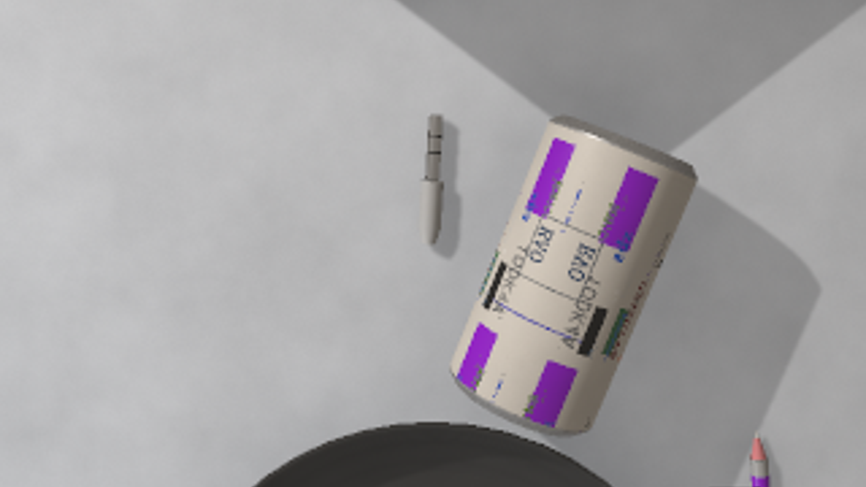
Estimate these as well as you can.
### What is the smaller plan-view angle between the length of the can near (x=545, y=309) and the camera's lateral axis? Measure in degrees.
69 degrees

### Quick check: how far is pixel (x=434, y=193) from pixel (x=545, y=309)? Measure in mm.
82mm

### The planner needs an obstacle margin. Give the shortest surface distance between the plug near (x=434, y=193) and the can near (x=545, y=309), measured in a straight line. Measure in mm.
31mm

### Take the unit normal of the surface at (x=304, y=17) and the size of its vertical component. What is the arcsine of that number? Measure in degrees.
90 degrees

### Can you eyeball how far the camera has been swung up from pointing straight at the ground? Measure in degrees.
9 degrees

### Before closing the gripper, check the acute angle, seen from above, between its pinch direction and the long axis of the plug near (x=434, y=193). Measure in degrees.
85 degrees

